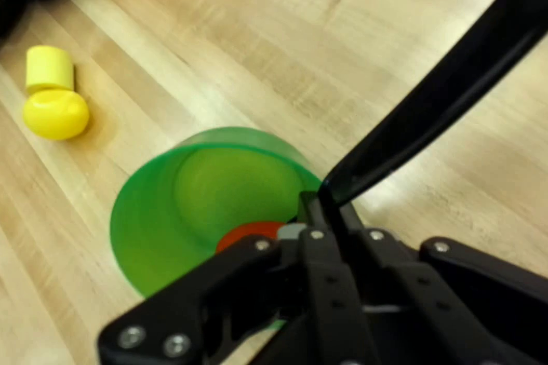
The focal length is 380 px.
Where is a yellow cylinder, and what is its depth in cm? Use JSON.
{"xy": [50, 72], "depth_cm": 32.8}
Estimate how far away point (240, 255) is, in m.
0.113
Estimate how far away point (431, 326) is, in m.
0.079
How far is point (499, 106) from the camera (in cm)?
20.7
